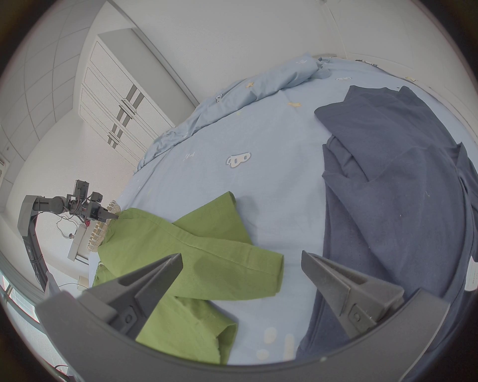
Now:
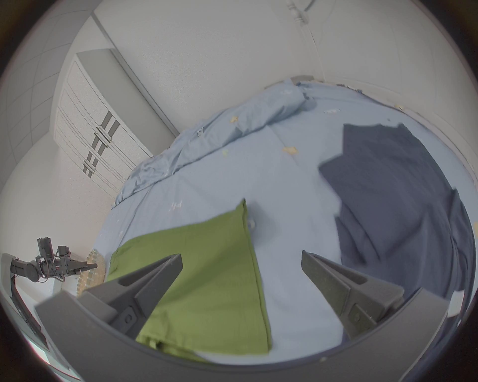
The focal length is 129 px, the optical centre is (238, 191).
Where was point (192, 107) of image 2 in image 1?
[215, 81]
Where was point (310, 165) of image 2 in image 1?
[309, 113]
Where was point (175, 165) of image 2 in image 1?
[194, 127]
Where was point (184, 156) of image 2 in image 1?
[203, 118]
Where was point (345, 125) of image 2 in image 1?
[351, 86]
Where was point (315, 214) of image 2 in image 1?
[304, 144]
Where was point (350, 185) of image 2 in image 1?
[341, 122]
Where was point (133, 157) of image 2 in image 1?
[156, 128]
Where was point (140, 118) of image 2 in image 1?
[164, 91]
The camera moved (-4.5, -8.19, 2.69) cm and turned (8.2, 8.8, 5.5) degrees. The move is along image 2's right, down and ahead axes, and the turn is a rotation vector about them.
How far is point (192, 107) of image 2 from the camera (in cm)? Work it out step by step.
In image 1: (215, 81)
Lens distortion: too large to triangulate
Estimated depth ≈ 123.4 cm
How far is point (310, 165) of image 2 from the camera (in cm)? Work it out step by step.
In image 1: (309, 113)
Lens distortion: too large to triangulate
Estimated depth ≈ 21.9 cm
